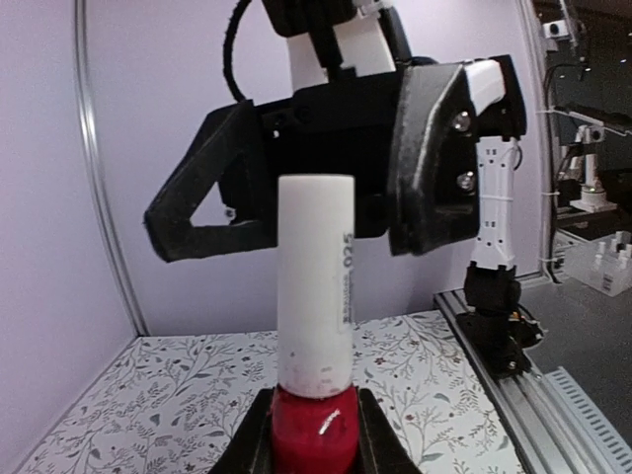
How wide is the white cap at (314, 252), so I know how far to open the claw in cm? Return JSON.
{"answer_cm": 1.4}
Camera distance of the white cap at (314, 252) in cm? Return JSON.
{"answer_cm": 5.8}
